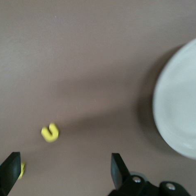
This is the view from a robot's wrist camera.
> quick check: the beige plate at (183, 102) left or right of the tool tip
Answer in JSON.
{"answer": "right"}
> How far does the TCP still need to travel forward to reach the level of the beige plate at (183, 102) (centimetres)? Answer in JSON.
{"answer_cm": 9.9}
